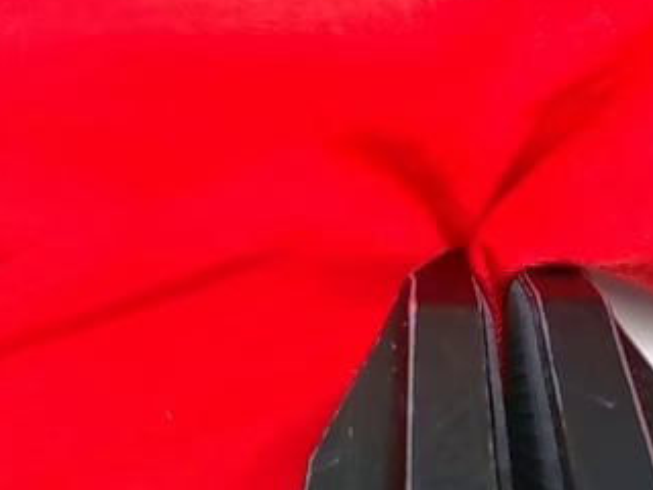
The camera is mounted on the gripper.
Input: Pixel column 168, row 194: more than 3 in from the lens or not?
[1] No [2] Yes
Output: [2]
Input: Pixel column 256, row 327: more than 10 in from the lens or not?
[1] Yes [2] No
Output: [2]
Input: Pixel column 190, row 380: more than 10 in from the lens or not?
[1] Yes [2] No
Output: [2]
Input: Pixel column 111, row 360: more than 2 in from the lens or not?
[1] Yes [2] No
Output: [1]
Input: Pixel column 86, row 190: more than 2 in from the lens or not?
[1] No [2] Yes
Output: [2]
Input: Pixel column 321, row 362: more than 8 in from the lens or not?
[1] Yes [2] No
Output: [2]
